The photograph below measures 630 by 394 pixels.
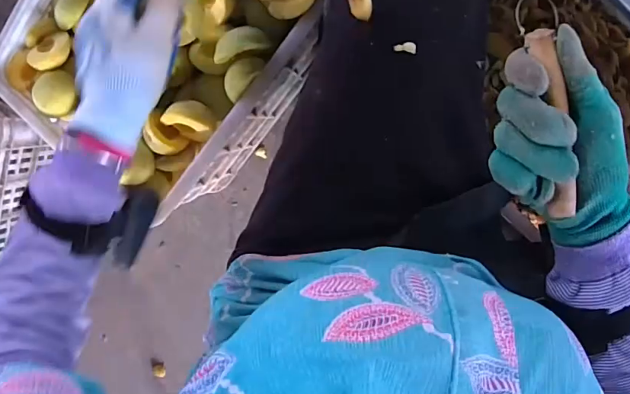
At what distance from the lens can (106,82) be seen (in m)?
0.280

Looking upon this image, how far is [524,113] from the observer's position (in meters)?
0.252

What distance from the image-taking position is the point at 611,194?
26.4 cm

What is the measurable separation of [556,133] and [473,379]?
143 mm

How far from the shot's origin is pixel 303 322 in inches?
9.24

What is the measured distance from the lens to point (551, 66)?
0.254m

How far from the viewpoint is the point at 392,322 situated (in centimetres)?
22.5

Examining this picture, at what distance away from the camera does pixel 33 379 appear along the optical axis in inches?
8.22

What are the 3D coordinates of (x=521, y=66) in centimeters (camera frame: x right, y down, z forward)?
(12.7, -7.5, 25.4)

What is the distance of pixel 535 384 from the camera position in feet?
0.720

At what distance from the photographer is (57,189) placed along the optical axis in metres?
0.262

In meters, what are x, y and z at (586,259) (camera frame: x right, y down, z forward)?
(0.189, 0.044, 0.281)

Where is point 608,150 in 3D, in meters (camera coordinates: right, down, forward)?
(0.183, -0.025, 0.246)
